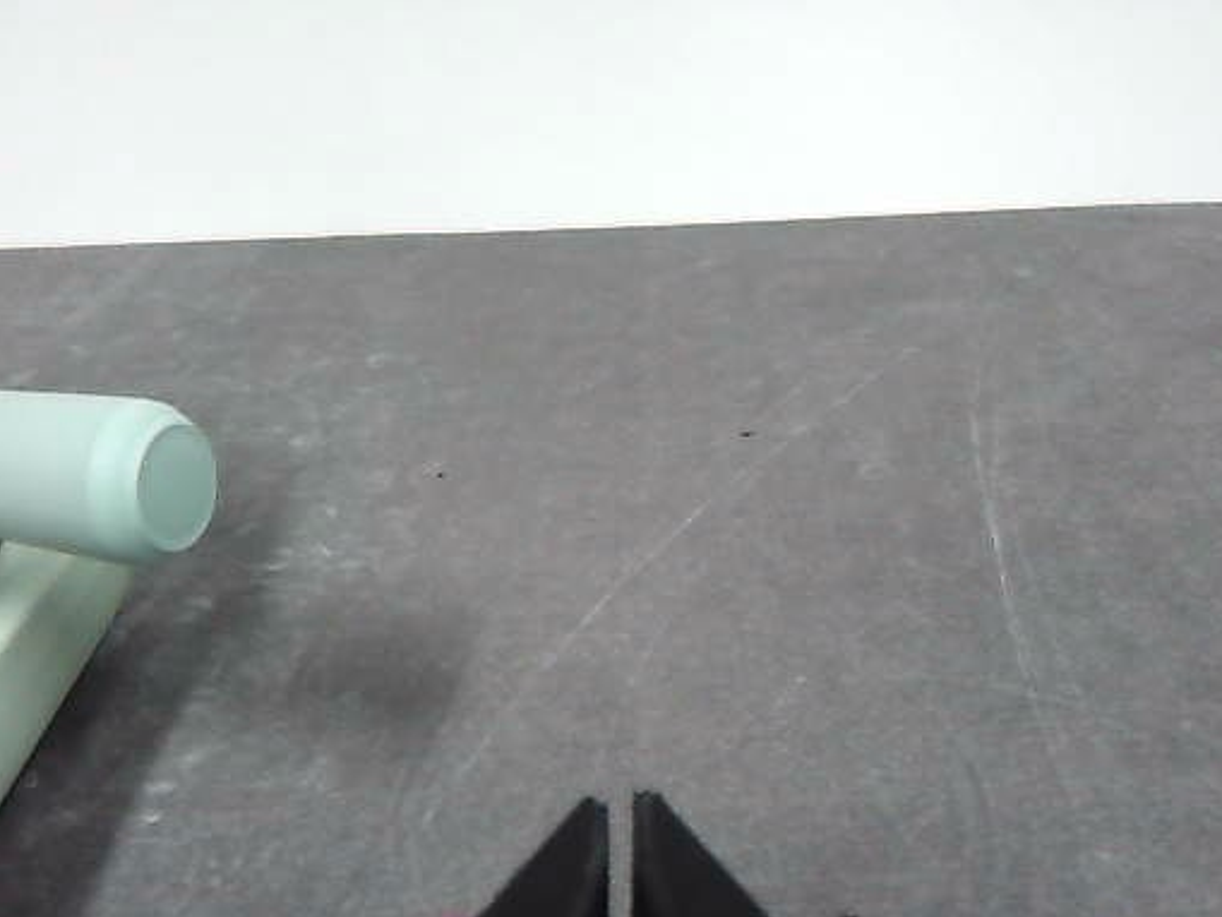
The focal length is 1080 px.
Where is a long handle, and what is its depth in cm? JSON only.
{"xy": [106, 478], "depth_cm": 19.5}
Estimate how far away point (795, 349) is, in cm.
52.3
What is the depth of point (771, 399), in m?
0.48
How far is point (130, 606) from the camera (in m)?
0.36
